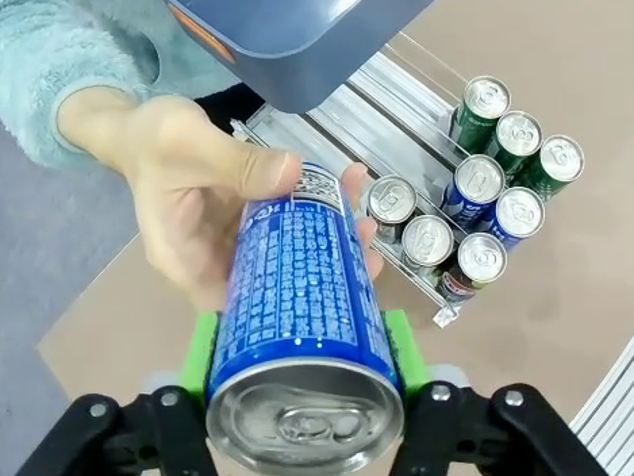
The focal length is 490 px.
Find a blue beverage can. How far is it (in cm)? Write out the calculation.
Position in the image: (303, 288)
Edge pixels: (219, 325), (379, 316)
Apparent span = √((379 − 219)² + (325 − 316)²) = 160 px
Physical span ≈ 4.2 cm
Depth = focal length × physical span / apparent span = 490 × 4.2 / 160 = 12.9 cm
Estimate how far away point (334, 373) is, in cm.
9.8
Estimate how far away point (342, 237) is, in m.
0.16
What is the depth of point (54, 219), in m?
1.65
